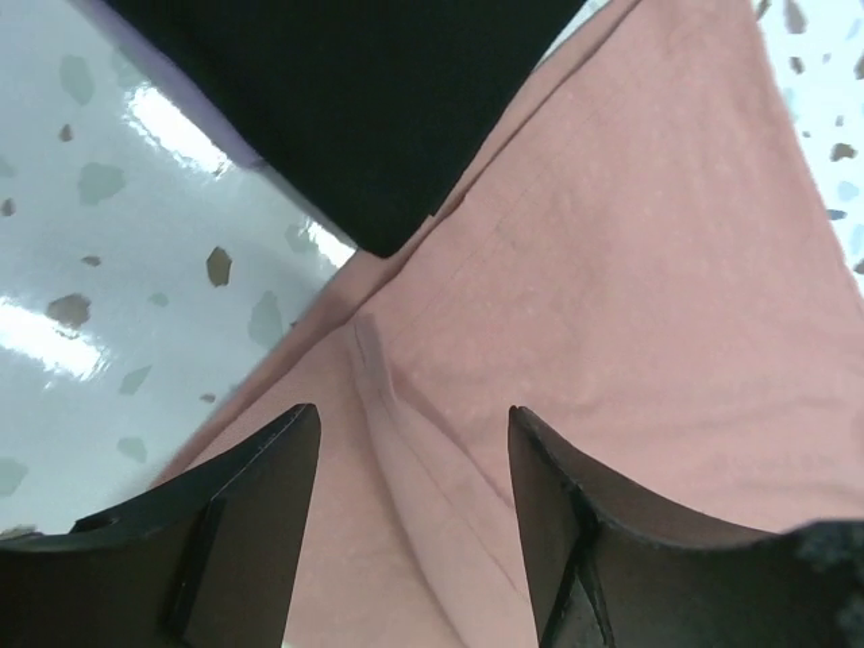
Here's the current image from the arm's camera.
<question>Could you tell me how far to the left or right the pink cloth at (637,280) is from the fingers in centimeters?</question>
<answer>To be in line with the pink cloth at (637,280), the fingertips should slide 10.4 centimetres to the right.</answer>
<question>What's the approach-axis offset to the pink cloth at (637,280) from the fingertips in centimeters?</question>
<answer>Looking down the gripper's axis, the fingertips are behind the pink cloth at (637,280) by 10.5 centimetres.</answer>
